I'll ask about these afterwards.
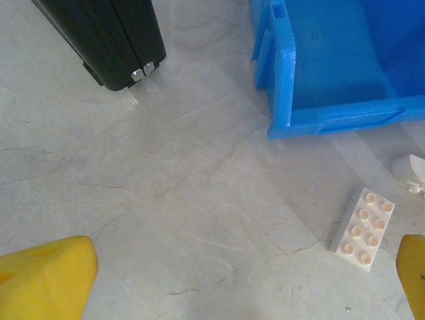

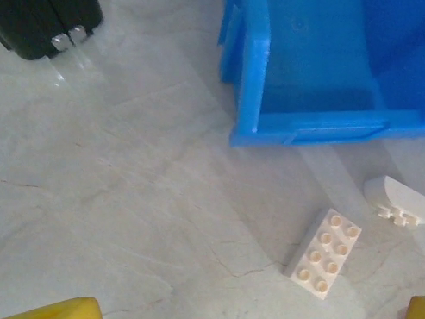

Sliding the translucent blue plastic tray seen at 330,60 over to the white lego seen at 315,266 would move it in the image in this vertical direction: down.
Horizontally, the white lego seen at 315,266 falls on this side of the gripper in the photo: right
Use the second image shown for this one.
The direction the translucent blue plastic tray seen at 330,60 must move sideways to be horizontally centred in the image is left.
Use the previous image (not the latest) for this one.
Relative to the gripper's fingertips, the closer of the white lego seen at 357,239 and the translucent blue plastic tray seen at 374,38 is the white lego.
